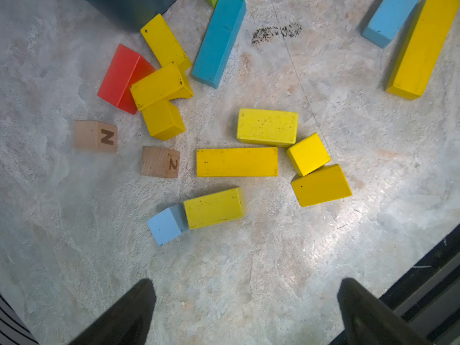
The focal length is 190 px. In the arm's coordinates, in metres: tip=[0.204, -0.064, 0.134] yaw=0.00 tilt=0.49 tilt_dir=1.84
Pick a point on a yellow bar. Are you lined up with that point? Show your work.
Yellow bar: at (265, 127)
Going straight down, the gripper lands at: (262, 221)
Offset right in the image ≈ 0.005 m
Offset up in the image ≈ 0.094 m
Image right, in the arm's axes = (cos(yaw), sin(yaw)) = (cos(0.00), sin(0.00)) = (1.000, 0.000)
Image up, in the arm's axes = (-sin(yaw), cos(yaw)) = (0.000, 1.000)
Move = offset right × image right + offset up × image up = 0.005 × (1.000, 0.000) + 0.094 × (0.000, 1.000) = (0.005, 0.094) m
New position = tip + move = (0.204, -0.064) + (0.005, 0.094) = (0.209, 0.030) m
Distance to move = √(0.005² + 0.094²) = 0.094 m
Lined up (within 0.02 m)? 0.094 ≥ 0.02, so no
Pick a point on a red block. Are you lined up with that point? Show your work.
Red block: at (129, 67)
Going straight down, the gripper lands at: (262, 221)
Offset right in the image ≈ -0.139 m
Offset up in the image ≈ 0.157 m
Image right, in the arm's axes = (cos(yaw), sin(yaw)) = (cos(0.00), sin(0.00)) = (1.000, 0.000)
Image up, in the arm's axes = (-sin(yaw), cos(yaw)) = (0.000, 1.000)
Move = offset right × image right + offset up × image up = -0.139 × (1.000, 0.000) + 0.157 × (0.000, 1.000) = (-0.139, 0.157) m
New position = tip + move = (0.204, -0.064) + (-0.139, 0.157) = (0.065, 0.093) m
Distance to move = √((-0.139)² + 0.157²) = 0.210 m
Lined up (within 0.02 m)? 0.210 ≥ 0.02, so no
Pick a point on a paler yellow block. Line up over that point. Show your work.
Paler yellow block: at (436, 12)
Going straight down, the gripper lands at: (262, 221)
Offset right in the image ≈ 0.168 m
Offset up in the image ≈ 0.196 m
Image right, in the arm's axes = (cos(yaw), sin(yaw)) = (cos(0.00), sin(0.00)) = (1.000, 0.000)
Image up, in the arm's axes = (-sin(yaw), cos(yaw)) = (0.000, 1.000)
Move = offset right × image right + offset up × image up = 0.168 × (1.000, 0.000) + 0.196 × (0.000, 1.000) = (0.168, 0.196) m
New position = tip + move = (0.204, -0.064) + (0.168, 0.196) = (0.372, 0.132) m
Distance to move = √(0.168² + 0.196²) = 0.258 m
Lined up to begin with (within 0.02 m)? 0.258 ≥ 0.02, so no
